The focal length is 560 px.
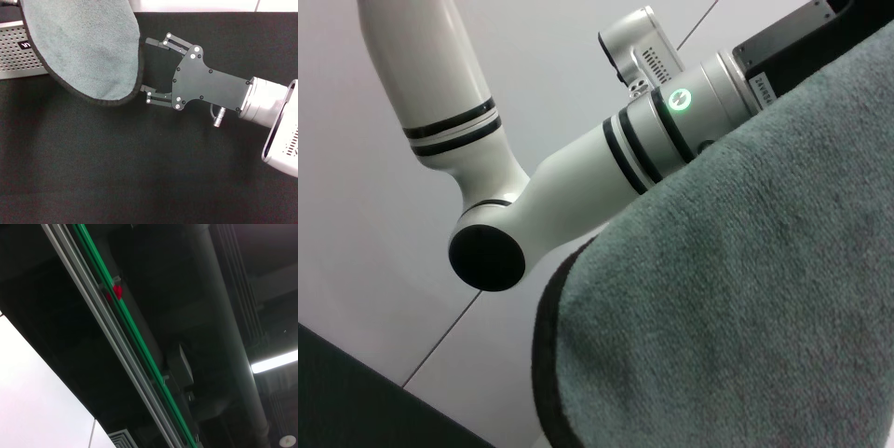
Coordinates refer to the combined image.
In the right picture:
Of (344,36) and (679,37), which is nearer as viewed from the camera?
(344,36)

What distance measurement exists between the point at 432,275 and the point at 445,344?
0.09 m

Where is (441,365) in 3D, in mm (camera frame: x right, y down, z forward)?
(-198, 172, 697)

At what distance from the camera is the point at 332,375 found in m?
0.58

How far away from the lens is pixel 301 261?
2.066 feet

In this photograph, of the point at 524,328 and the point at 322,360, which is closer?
the point at 322,360

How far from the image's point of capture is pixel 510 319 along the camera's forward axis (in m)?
0.71

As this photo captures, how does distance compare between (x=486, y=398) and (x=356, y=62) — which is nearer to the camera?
(x=356, y=62)

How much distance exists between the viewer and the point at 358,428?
0.54 metres

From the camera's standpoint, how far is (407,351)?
2.235 ft

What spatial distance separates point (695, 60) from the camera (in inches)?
28.50

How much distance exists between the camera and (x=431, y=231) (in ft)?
2.18

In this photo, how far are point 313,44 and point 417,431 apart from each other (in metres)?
0.42

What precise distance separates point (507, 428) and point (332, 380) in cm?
24.2

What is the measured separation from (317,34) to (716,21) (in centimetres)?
46.6

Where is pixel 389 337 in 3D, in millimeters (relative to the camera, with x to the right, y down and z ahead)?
(-251, 132, 672)

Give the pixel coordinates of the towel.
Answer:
[736,279]

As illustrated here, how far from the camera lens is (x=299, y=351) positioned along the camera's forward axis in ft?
1.89
